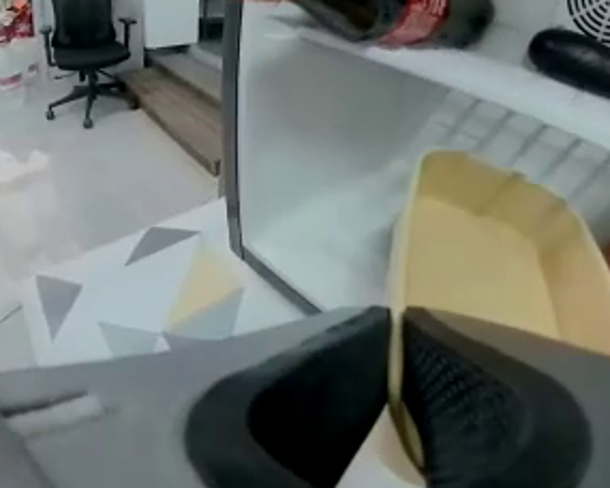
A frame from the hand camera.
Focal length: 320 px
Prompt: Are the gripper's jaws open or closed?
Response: Nearly closed, pinching a thin edge

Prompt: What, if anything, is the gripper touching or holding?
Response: A pale yellow plastic tray

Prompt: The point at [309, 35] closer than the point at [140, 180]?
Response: yes

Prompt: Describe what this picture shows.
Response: A gripper reaches toward a pale yellow container in a white compartment that looks like an open fridge, with a bottle and a dark purple item on a shelf above, and a patterned mat and black office chair in the room beyond.

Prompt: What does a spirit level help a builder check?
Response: It helps check whether a surface is perfectly horizontal or vertical.

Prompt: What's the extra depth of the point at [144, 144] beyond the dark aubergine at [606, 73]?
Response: 66.2 in

